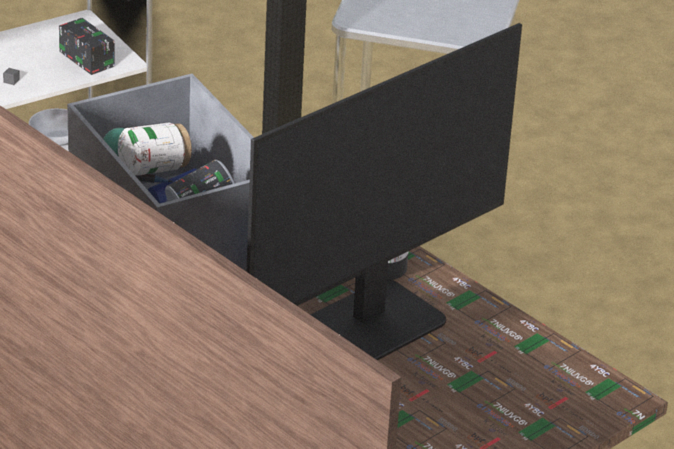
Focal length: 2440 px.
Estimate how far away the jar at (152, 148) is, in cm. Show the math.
Real size ≈ 13.4 cm
Opposite edges: (118, 153), (190, 144)
Size in pixels = √((190 − 118)² + (153 − 144)²) = 73 px
Distance = focal length × real size ÷ size in pixels = 2440 × 13.4 ÷ 73 = 447.9 cm
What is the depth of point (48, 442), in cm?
445.2
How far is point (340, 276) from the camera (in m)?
4.261
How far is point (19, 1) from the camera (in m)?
7.170
